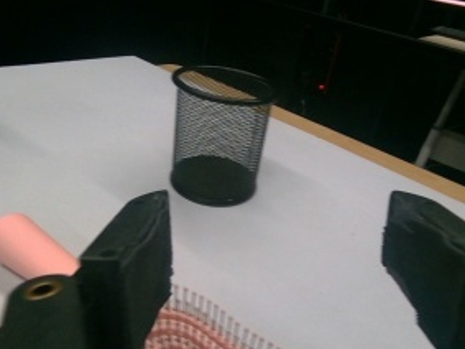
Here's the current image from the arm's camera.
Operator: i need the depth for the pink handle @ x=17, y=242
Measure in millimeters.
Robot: 203
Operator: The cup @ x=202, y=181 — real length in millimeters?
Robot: 123
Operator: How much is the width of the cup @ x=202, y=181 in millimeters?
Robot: 74
